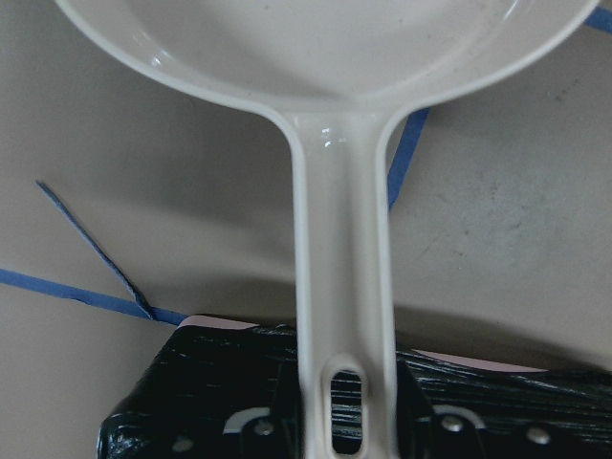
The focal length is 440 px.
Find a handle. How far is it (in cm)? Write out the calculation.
Position in the image: (345, 301)
Edge pixels: (297, 288), (390, 284)
Apparent size = √((390 - 297)² + (288 - 284)²) = 93 px
Physical size ≈ 3.1 cm
Depth = focal length × physical size / apparent size = 440 × 3.1 / 93 = 14.7 cm
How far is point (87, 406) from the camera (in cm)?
30.2
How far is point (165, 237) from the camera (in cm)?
26.6
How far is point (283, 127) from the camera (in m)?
0.151
